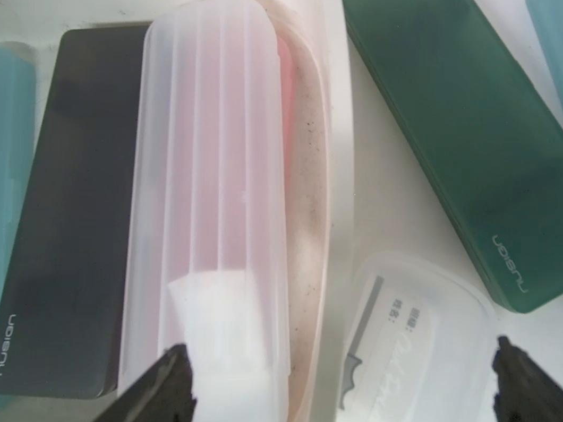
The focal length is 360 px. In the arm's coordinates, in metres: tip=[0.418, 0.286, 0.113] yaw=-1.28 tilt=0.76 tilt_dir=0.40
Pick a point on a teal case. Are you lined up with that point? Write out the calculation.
Teal case: pixel (541, 226)
Where the gripper would land, going straight down: (355, 321)
Offset right in the image ≈ 0.094 m
Offset up in the image ≈ 0.044 m
Image right, in the arm's axes = (cos(yaw), sin(yaw)) = (cos(-1.28), sin(-1.28)) = (0.287, -0.958)
Image up, in the arm's axes = (-sin(yaw), cos(yaw)) = (0.958, 0.287)
Move = offset right × image right + offset up × image up = 0.094 × (0.287, -0.958) + 0.044 × (0.958, 0.287) = (0.069, -0.077) m
New position = tip + move = (0.418, 0.286) + (0.069, -0.077) = (0.487, 0.209) m
Length of the move = √(0.069² + (-0.077)²) = 0.103 m
Lined up (within 0.02 m)? 0.103 ≥ 0.02, so no
